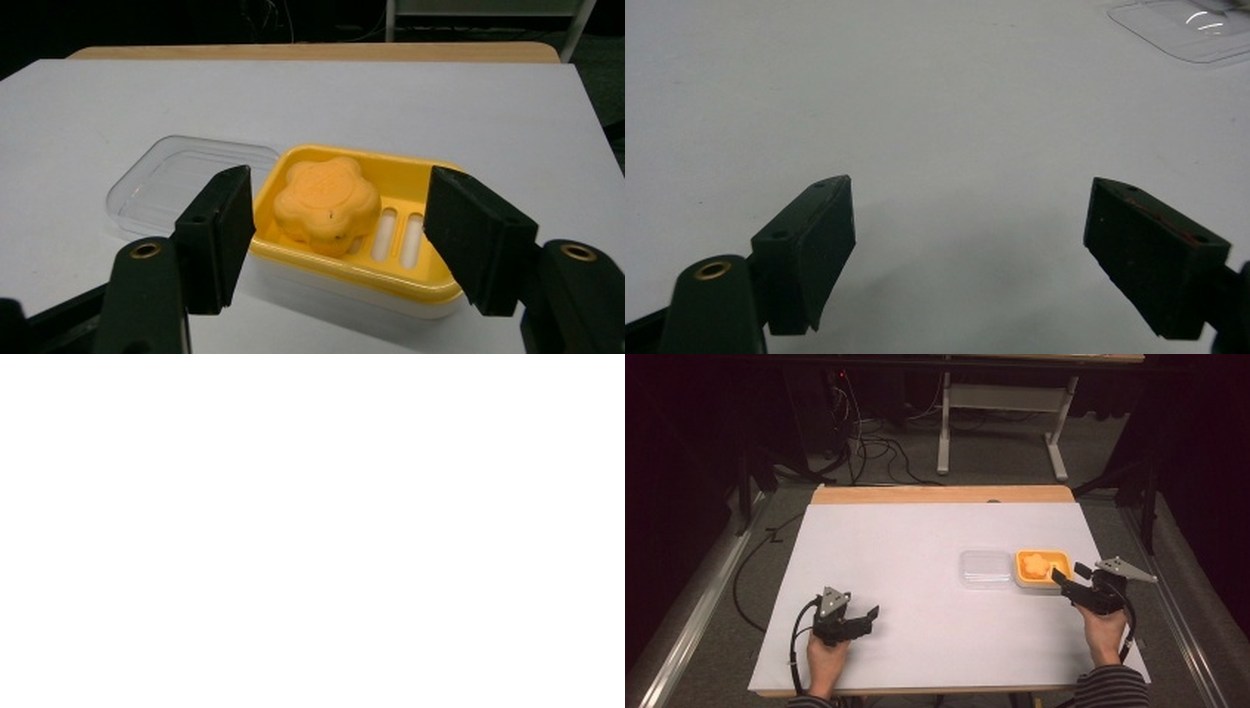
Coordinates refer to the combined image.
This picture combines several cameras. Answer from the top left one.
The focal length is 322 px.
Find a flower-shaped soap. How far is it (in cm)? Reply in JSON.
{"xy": [327, 202], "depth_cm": 18.1}
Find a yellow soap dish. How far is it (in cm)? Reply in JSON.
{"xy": [369, 277], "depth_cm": 15.8}
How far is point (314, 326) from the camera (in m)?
0.180
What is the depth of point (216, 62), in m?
0.438
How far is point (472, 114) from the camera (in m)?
0.287
